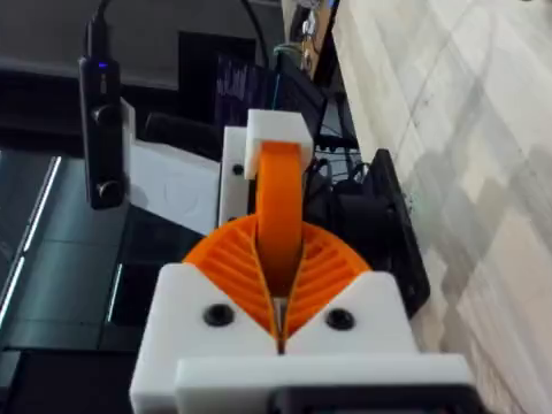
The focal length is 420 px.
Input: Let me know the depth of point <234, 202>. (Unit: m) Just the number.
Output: 0.286
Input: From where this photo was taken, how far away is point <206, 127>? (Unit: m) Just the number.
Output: 0.357
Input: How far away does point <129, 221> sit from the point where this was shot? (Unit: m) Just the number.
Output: 3.764
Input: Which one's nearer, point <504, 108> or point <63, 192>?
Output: point <504, 108>
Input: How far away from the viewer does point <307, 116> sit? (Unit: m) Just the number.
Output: 1.003
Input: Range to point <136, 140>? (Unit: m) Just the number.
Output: 0.334
